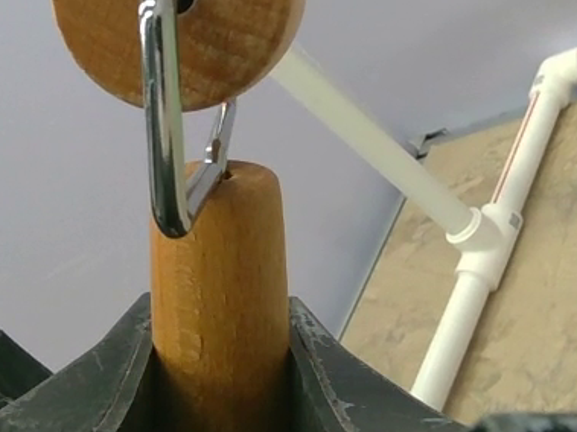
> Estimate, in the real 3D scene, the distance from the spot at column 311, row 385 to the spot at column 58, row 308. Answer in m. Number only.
0.555
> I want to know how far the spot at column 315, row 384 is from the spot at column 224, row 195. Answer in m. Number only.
0.030
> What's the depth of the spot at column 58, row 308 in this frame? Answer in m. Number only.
0.599
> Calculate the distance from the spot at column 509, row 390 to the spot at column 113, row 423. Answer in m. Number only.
0.435
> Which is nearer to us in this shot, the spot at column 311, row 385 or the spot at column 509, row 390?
spot at column 311, row 385
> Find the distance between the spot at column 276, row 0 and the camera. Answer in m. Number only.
0.090
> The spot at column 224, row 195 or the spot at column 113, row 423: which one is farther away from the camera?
spot at column 224, row 195
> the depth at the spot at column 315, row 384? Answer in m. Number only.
0.092
